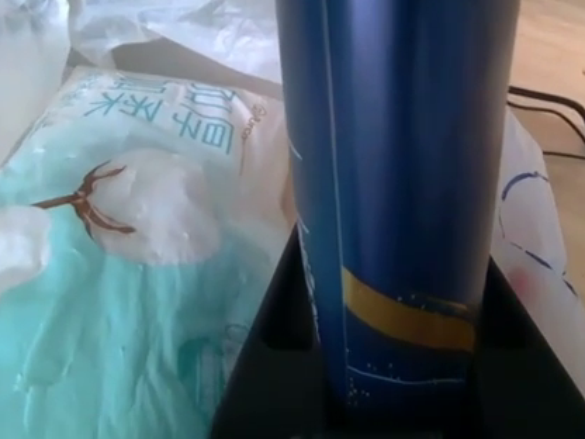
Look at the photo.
**From the camera, how far is point 222,86?
1. 0.101 meters
2. 0.222 meters
3. 0.487 meters
4. 1.070 meters**
2.

**The cotton pack seen at 108,259 — depth?
1. 0.204 meters
2. 0.115 meters**
2.

**Straight-line distance, the cotton pack seen at 108,259 to point 222,26?
1. 0.127 meters
2. 0.642 meters
3. 0.375 meters
4. 0.218 meters**
1.

**Point 222,26 and point 296,397: which is further from the camera?
1. point 296,397
2. point 222,26**
2.

**What's the distance to point 175,0 from the camera position?
1. 0.144 meters
2. 0.204 meters**
2.

**Distance of point 272,183 from the lens?
1. 0.096 meters
2. 0.204 meters
3. 0.431 meters**
2.

